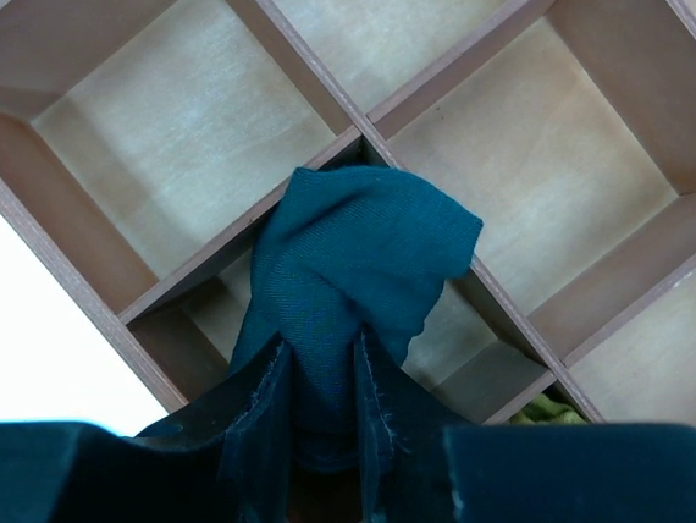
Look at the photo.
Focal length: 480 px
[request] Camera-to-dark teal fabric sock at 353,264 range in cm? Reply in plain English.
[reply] Somewhere near 12.7 centimeters.
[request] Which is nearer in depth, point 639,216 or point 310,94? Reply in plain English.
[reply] It's point 310,94.
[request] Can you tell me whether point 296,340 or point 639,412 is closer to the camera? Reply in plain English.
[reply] The nearer one is point 296,340.
